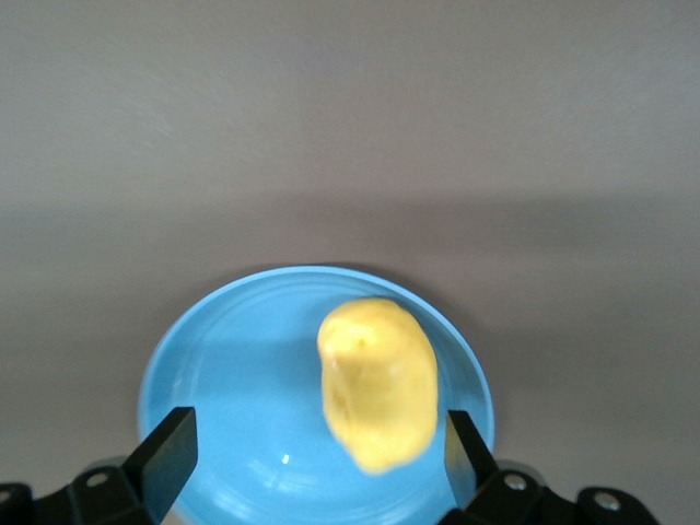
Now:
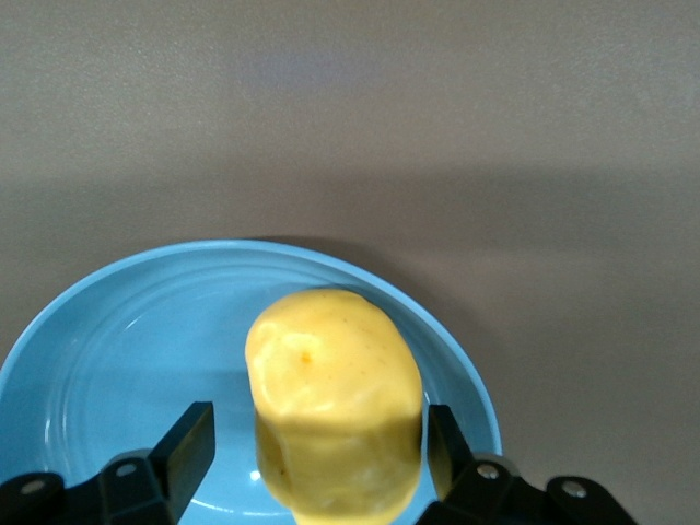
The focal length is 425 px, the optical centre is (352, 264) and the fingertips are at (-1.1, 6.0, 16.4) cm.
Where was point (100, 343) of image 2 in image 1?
[219, 328]
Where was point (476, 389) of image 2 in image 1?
[477, 375]
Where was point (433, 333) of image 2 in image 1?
[446, 331]
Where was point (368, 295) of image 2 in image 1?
[401, 303]
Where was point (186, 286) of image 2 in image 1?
[278, 294]
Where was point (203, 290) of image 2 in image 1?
[289, 298]
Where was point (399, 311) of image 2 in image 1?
[423, 314]
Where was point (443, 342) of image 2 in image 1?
[453, 338]
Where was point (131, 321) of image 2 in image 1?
[241, 314]
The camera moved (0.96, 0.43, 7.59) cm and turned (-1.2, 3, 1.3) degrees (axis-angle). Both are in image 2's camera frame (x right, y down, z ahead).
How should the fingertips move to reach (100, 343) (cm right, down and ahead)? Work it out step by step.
Match in image 1: (219, 328)
Lens distortion: small
Corrected for the turn = (219, 328) rotated by (1.2, -3, -1.3) degrees = (196, 323)
Parallax in x = 196 − 100 = 96 px
Pixels from centre = 196 − 352 = -156 px
Depth = (focal length × move right − pixels from centre × move ahead) / parallax = (425 × 0.96 − (-156) × 7.59) / 96 = (408 − (-1184.04)) / 96 = 1592.04 / 96 = 16.6 cm
Right of the camera ≈ -10.0 cm
Down from the camera ≈ 3.2 cm
From the fingertips = (right, down, depth) − fingertips = (-10.0, 3.2, 16.6) − (-1.1, 6.0, 16.4) = (-8.9, -2.8, 0.2) cm
Would closing now pinch that exact spot? no
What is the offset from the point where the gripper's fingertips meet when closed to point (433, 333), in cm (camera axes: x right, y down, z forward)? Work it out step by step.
Match in image 1: (446, 331)
Lens distortion: small
Corrected for the turn = (446, 331) rotated by (1.2, -3, -1.3) degrees = (424, 319)
Parallax in y = 319 − 333 = -14 px
Pixels from centre = 319 − 264 = 55 px
Depth = (focal length × move down − pixels from centre × move ahead) / parallax = (425 × 0.43 − 55 × 7.59) / (-14) = (182.75 − 417.45) / (-14) = -234.7 / (-14) = 16.8 cm
Right of the camera = (x − centre x) × depth / focal length = (433 − 352) × 16.8 / 425 = 3.2 cm
Down from the camera = (y − centre y) × depth / focal length = (333 − 264) × 16.8 / 425 = 2.7 cm
From the fingertips = (right, down, depth) − fingertips = (3.2, 2.7, 16.8) − (-1.1, 6.0, 16.4) = (4.3, -3.3, 0.4) cm
Would closing now pinch that exact spot? no
